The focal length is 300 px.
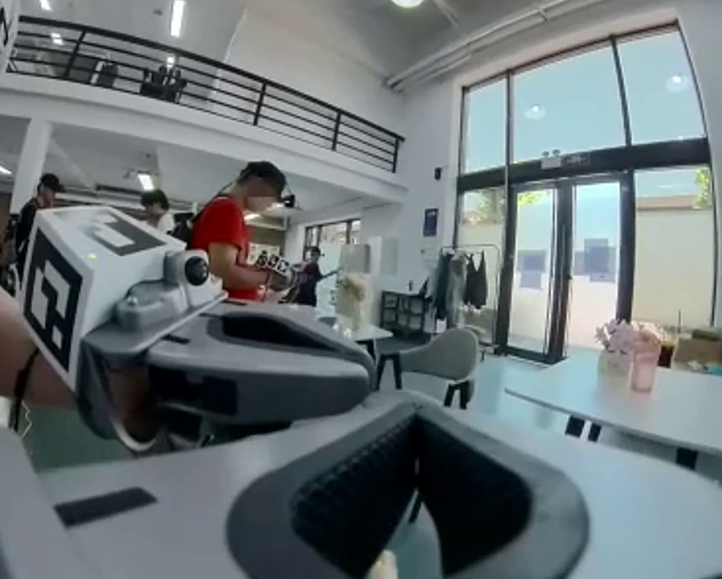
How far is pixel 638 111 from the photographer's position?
2.228m

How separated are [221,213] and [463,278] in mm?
3727

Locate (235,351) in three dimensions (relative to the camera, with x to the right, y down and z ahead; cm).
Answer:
(-5.7, 2.8, 13.2)

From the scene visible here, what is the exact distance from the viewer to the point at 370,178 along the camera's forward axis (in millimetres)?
5024

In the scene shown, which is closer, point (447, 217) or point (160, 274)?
point (160, 274)

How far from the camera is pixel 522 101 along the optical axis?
140.10 inches

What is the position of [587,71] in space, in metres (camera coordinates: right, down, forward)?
(3.009, -3.039, 2.676)

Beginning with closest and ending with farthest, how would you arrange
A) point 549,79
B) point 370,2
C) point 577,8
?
point 577,8, point 549,79, point 370,2

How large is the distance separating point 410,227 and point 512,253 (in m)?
1.947

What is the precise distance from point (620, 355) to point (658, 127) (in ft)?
11.606

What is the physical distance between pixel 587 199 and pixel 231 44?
218.44 inches

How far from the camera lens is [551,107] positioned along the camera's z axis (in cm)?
318.2

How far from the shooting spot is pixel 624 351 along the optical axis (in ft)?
2.610

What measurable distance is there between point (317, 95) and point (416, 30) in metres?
2.181

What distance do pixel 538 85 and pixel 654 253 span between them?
3008 millimetres

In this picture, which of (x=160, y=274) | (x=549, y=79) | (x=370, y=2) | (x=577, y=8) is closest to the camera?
(x=160, y=274)

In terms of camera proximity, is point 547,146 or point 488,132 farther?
point 488,132

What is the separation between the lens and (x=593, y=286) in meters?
2.983

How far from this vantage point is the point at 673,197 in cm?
207.7

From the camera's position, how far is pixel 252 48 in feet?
12.092

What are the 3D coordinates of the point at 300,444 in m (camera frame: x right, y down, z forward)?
(-0.019, 0.046, 0.086)

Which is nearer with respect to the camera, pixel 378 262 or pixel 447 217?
pixel 447 217

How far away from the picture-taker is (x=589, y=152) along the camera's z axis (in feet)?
9.257
